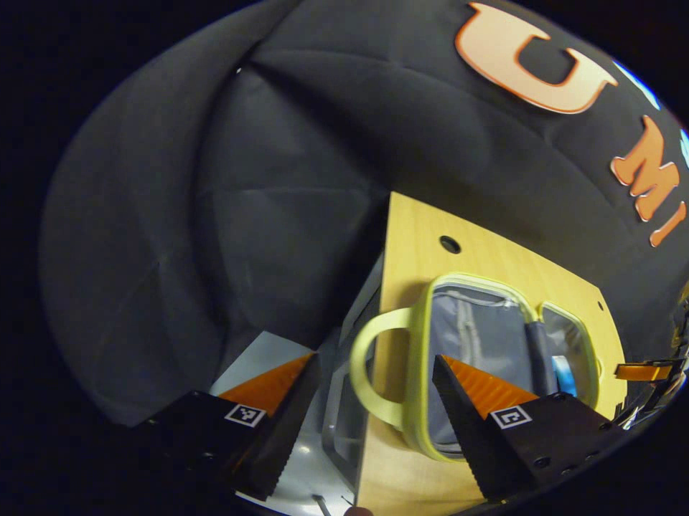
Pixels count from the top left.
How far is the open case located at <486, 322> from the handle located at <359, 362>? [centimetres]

~22.2 cm

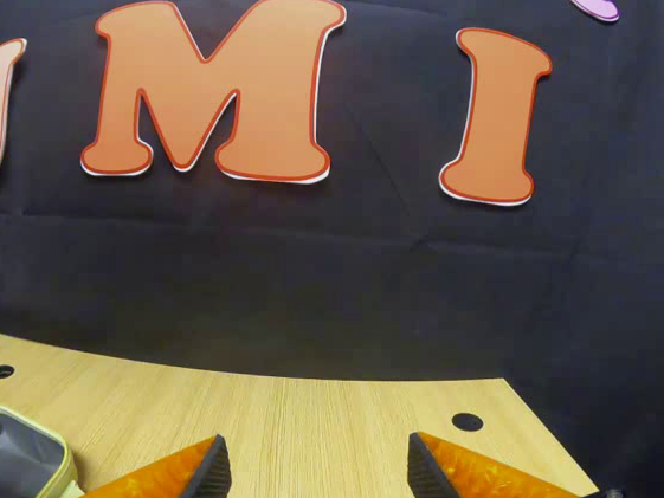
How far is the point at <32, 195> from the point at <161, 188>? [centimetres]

~24.6 cm

